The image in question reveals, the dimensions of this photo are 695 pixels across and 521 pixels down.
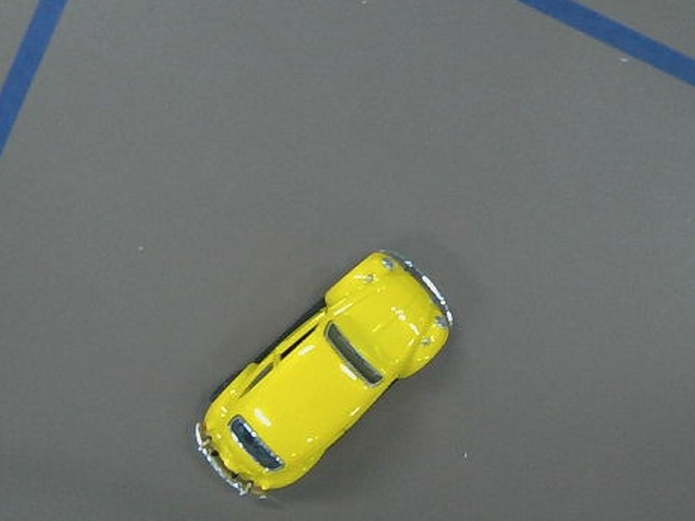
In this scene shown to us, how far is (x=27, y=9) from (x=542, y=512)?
11.88 inches

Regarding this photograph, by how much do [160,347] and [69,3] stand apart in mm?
145

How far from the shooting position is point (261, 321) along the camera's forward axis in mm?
295

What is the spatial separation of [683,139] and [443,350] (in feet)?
0.446

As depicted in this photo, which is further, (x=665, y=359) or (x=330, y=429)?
(x=665, y=359)

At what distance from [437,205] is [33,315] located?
175 millimetres

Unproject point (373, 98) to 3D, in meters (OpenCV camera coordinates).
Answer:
(0.011, -0.068, 0.294)

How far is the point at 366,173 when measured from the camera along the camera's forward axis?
29.5 centimetres

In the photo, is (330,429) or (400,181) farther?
(400,181)

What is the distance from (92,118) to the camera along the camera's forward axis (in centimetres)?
29.1

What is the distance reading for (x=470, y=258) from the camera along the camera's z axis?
0.974ft

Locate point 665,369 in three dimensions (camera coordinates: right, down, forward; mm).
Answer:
(138, 47, 299)

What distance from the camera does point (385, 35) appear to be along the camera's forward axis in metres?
0.294

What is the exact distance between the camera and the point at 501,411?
0.977 feet

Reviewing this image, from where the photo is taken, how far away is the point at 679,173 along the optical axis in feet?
0.977

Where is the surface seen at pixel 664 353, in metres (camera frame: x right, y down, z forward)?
(0.137, 0.040, 0.299)

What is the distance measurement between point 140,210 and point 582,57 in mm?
196

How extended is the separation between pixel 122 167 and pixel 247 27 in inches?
3.05

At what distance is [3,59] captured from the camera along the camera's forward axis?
0.948ft

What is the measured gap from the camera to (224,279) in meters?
0.294
